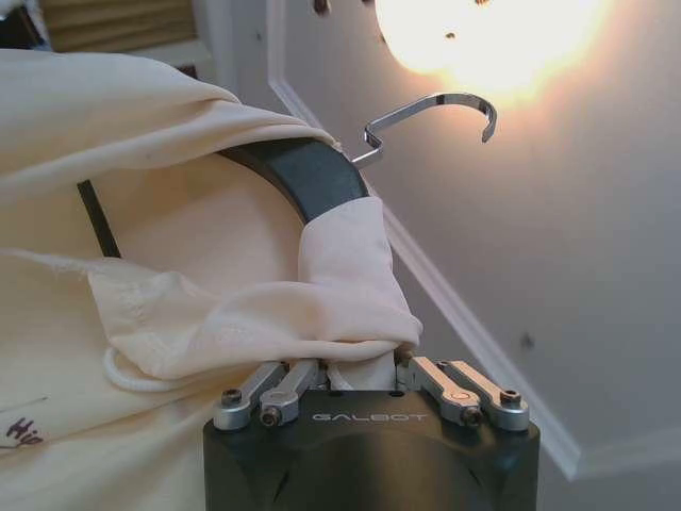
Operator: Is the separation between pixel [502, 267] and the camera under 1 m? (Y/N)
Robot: N
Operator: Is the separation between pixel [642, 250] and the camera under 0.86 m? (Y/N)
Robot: N
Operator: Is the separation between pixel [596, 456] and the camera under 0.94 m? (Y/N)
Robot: N
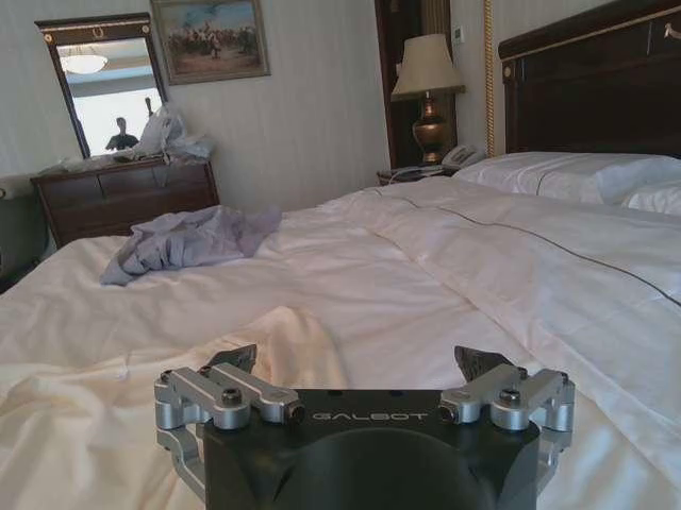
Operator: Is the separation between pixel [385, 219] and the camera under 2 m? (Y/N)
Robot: Y
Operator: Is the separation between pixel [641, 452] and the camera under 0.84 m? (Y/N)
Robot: Y
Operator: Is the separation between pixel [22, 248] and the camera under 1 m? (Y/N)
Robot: N
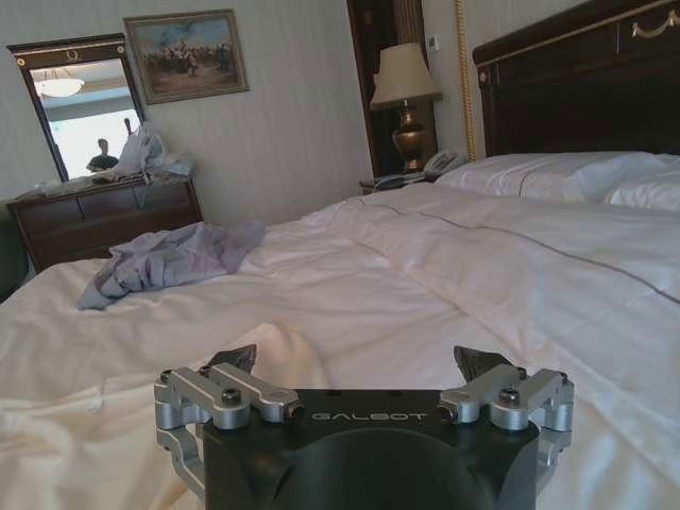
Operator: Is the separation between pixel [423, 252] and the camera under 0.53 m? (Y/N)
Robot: N
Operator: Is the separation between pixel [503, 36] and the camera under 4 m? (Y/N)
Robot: Y
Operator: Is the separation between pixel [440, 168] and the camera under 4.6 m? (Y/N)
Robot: Y
